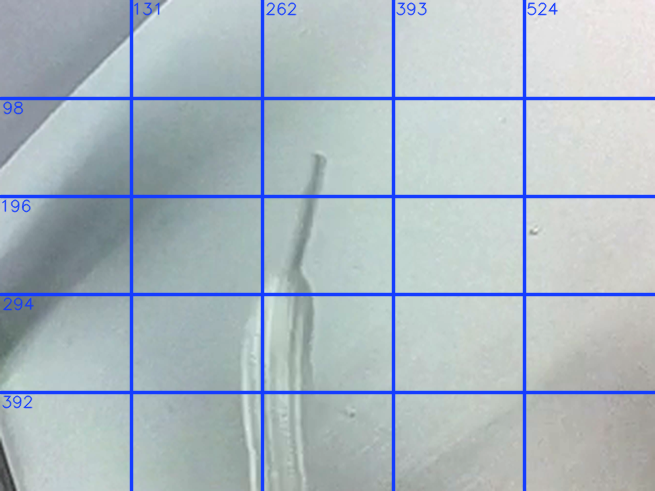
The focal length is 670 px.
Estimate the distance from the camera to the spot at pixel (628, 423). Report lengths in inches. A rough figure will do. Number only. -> 10
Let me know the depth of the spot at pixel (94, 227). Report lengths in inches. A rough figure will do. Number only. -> 17
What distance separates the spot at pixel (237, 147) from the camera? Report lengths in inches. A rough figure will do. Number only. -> 16
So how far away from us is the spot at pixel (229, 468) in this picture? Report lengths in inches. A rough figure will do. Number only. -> 13
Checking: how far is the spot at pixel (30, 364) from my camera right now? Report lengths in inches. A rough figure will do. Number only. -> 16
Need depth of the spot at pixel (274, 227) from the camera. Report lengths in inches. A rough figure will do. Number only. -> 14
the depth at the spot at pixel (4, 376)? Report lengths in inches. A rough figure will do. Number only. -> 17
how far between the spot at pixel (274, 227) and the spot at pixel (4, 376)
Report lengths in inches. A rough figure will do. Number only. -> 9
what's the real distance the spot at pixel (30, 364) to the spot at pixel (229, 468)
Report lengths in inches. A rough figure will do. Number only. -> 7
